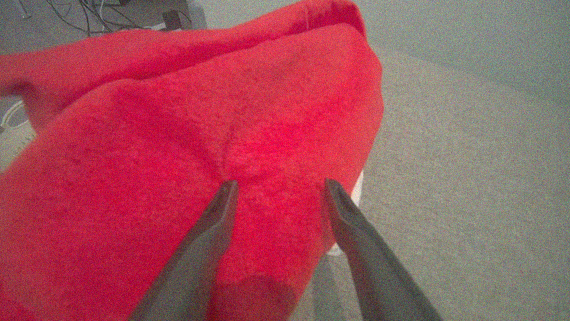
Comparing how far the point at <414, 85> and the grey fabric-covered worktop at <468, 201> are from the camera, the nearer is the grey fabric-covered worktop at <468, 201>.
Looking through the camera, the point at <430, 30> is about 44.4 centimeters away.
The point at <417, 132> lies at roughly 18.0 centimeters from the camera.
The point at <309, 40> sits 12.6 centimeters from the camera.
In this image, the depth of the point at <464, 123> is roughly 19.2 centimeters.
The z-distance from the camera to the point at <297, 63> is 12.1 centimeters.
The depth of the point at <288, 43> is 12.1 centimeters.
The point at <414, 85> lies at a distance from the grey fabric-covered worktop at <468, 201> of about 13.2 centimeters.
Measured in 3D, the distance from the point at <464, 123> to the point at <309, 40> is 16.4 centimeters.
